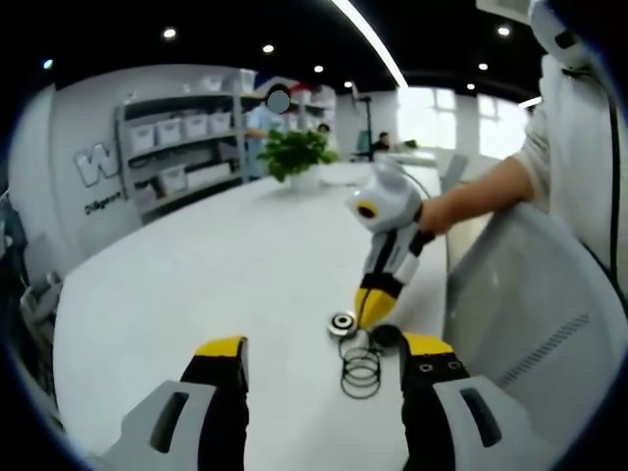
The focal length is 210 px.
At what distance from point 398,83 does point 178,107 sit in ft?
14.336

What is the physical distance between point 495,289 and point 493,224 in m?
0.115

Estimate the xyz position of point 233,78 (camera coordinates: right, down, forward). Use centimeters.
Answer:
(-111.1, -209.0, 191.8)

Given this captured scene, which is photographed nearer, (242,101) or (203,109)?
(203,109)

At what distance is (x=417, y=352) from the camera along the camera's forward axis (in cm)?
8.5

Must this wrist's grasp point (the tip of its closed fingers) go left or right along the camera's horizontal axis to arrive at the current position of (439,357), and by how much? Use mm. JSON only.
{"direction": "right", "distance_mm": 54}

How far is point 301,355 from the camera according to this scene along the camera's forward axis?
228mm

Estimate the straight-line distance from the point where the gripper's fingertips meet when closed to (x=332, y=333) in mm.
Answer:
141

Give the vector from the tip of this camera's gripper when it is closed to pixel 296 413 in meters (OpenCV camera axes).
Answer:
(-0.026, 0.118, 0.042)

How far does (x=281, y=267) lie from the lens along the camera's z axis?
0.409m

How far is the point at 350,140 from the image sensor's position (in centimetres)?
453.5

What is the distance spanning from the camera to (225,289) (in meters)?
0.348

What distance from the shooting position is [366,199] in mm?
231

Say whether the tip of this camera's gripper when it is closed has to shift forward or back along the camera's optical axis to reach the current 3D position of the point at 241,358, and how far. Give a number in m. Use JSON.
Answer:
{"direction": "back", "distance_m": 0.033}

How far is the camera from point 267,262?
427 mm

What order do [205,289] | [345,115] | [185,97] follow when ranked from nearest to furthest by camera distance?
[205,289]
[185,97]
[345,115]

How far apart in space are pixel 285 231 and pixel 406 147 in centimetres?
375.8

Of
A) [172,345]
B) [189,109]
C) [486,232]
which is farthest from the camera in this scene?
[189,109]

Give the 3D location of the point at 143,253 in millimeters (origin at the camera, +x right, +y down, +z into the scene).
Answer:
(-579, 43, 507)

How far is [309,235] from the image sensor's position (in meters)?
0.534

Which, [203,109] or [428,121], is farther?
[428,121]

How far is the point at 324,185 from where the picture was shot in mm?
1055

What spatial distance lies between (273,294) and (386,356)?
20.5cm

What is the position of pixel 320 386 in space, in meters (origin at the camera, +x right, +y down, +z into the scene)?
(0.002, 0.159, 0.188)

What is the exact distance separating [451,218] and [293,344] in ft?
0.899

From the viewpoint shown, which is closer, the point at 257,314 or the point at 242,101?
the point at 257,314

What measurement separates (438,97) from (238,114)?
13.444 ft
